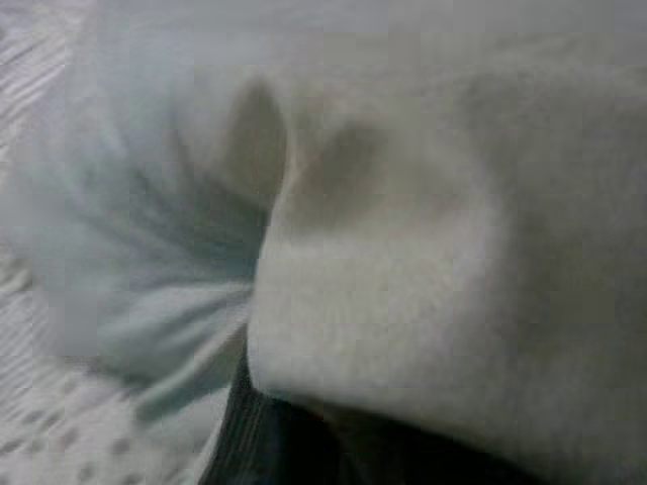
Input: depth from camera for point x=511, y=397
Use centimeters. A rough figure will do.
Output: 7 centimeters
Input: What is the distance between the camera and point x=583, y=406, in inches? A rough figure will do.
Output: 3 inches
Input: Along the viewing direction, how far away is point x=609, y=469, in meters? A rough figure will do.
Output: 0.07 meters
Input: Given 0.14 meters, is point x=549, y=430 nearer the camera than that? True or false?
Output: true
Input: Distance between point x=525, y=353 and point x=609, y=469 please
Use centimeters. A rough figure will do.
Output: 2 centimeters
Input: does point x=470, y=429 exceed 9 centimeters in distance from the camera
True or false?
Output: false
